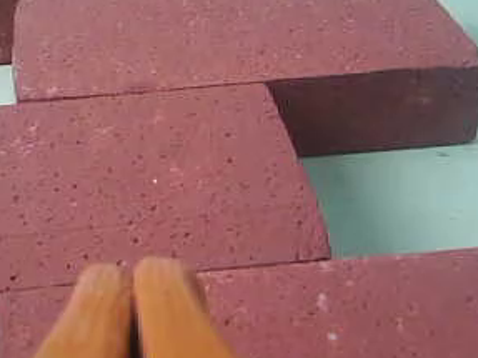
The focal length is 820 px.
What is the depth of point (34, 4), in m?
0.47
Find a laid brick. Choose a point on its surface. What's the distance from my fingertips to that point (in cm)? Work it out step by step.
Where the fingertips would meet: at (137, 323), depth ≈ 12.0 cm
Laid brick: at (367, 65), depth ≈ 40.5 cm
Forward = object depth - fingertip depth = 40.5 - 12.0 = 28.5 cm
Right of the fingertips ≈ 11.2 cm
Down from the fingertips ≈ -5.2 cm
Straight-line distance = √(forward² + right² + down²) = √(28.5² + 11.2² + (-5.2)²) = 31.1 cm
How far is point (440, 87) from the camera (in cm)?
40.9
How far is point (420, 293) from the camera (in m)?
0.28
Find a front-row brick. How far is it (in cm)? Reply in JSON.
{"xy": [0, 197], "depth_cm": 33.5}
